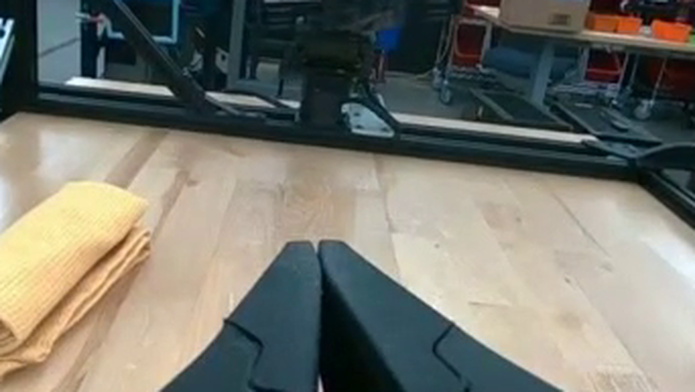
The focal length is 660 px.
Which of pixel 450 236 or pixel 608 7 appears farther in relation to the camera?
pixel 608 7

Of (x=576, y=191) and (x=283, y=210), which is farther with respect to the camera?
(x=576, y=191)

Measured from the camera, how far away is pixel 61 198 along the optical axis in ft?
1.448

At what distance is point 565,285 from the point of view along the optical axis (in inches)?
20.85

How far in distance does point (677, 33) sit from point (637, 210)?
2.564 metres

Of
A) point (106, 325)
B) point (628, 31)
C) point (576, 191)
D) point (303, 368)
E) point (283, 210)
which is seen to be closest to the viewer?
point (303, 368)

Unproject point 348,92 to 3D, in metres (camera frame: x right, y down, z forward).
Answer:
(-0.001, -0.117, 0.743)

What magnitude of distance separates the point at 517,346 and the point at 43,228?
1.012 feet

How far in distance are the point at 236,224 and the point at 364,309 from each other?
0.465 metres

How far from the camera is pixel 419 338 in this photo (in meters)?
0.076

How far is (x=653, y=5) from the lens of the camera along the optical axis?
298.4 cm

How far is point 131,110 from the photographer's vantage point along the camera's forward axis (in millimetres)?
734

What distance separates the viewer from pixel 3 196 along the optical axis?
51.9 centimetres

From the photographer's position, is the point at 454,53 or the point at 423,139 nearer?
the point at 423,139

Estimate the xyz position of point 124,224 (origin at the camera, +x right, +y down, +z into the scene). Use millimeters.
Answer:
(-156, 20, 447)

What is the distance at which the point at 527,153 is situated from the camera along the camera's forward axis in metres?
0.774

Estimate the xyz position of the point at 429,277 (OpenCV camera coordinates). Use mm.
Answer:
(59, 60, 510)

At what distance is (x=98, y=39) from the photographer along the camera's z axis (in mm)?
2250

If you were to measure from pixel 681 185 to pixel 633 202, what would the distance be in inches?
2.31

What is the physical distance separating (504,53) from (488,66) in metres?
0.097

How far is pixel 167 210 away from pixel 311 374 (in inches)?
19.61

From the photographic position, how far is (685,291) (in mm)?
550

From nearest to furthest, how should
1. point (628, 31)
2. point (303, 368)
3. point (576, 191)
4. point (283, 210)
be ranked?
point (303, 368)
point (283, 210)
point (576, 191)
point (628, 31)
